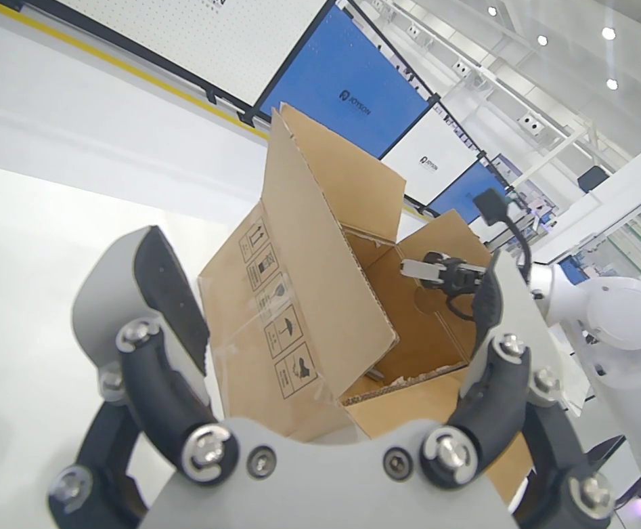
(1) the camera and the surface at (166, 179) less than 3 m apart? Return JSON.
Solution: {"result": true}
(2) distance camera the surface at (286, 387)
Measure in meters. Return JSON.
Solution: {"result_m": 0.296}
